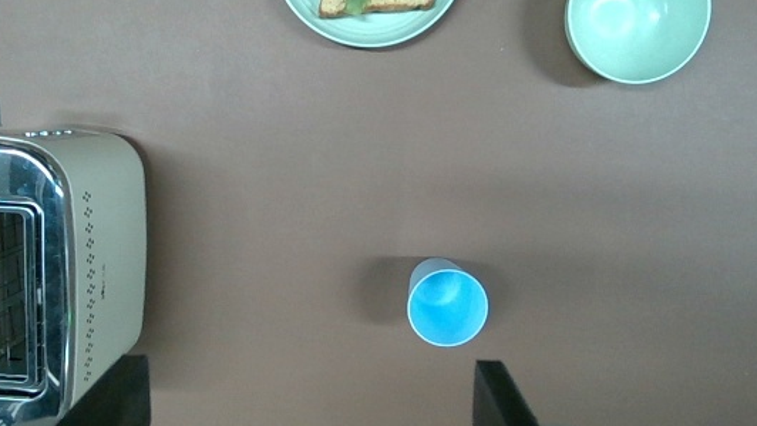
Query: Is the blue cup near (x=448, y=302) on the left or right of the gripper as seen in the photo?
Result: To center on the blue cup near (x=448, y=302), the arm must translate right.
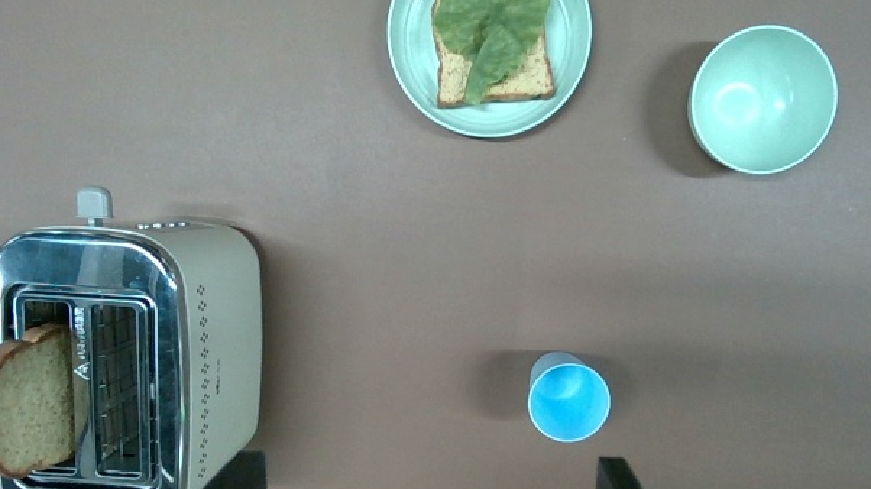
Query: Is the blue cup near (x=567, y=398) on the left or right of the gripper as seen in the photo?
Result: To center on the blue cup near (x=567, y=398), the arm must translate right.
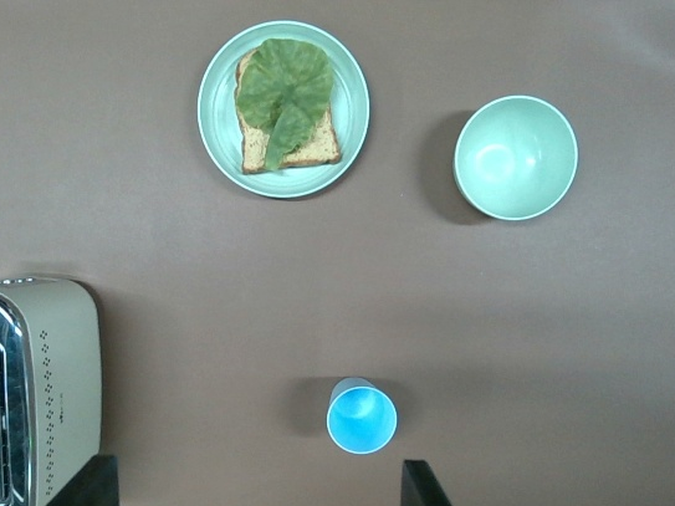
Query: Is the cup near (x=363, y=415) on the left or right of the gripper as seen in the photo?
Result: To center on the cup near (x=363, y=415), the arm must translate right.
